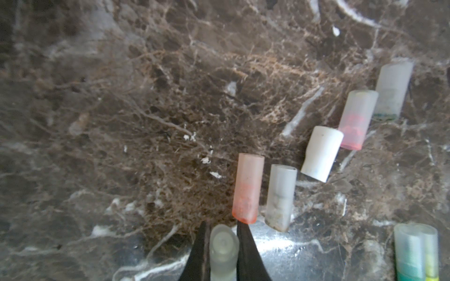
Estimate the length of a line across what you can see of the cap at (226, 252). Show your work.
Physical size ≈ 1.3 cm
Opposite edges: (209, 252), (238, 252)
Size in pixels = 238 − 209 = 29 px
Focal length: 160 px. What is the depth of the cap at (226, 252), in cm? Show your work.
Depth = focal length × physical size / size in pixels = 160 × 1.3 / 29 = 7.2 cm
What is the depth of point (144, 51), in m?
0.085
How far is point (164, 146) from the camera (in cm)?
9.0
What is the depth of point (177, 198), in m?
0.094
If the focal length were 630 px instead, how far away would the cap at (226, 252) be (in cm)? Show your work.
Depth = focal length × physical size / size in pixels = 630 × 1.3 / 29 = 28.2 cm
